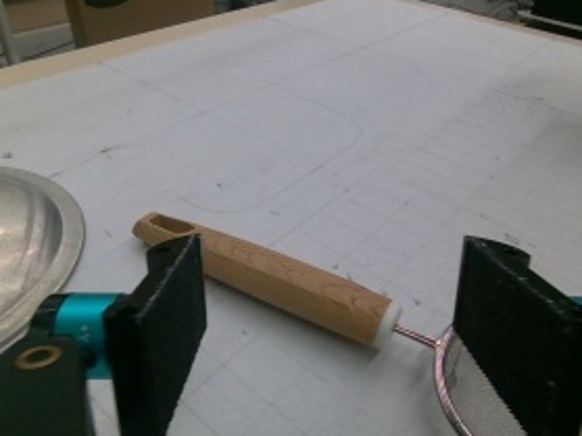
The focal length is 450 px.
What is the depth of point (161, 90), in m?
0.338
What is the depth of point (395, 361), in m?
0.172
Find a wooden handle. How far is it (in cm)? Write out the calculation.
Position in the image: (293, 284)
Opposite edges: (256, 296), (274, 252)
Span in the image = √((274 − 256)² + (296 − 252)²) = 48 px
Physical span ≈ 1.9 cm
Distance = focal length × physical span / span in the image = 450 × 1.9 / 48 = 17.8 cm
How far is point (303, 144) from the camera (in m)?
0.290
